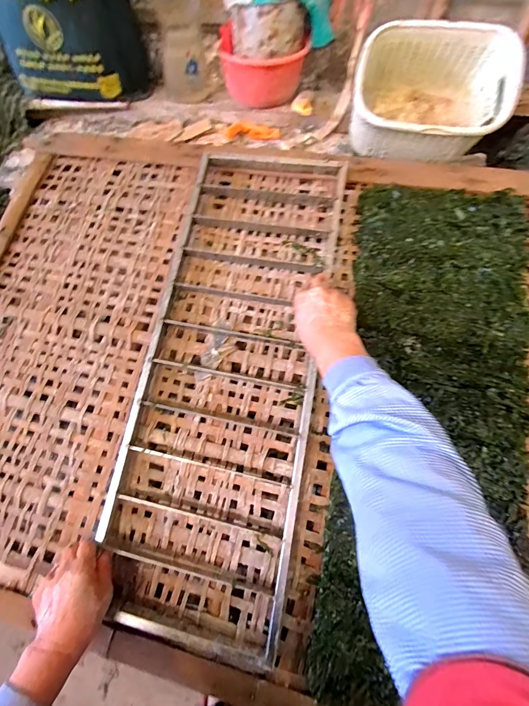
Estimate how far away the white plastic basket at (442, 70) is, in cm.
59.0
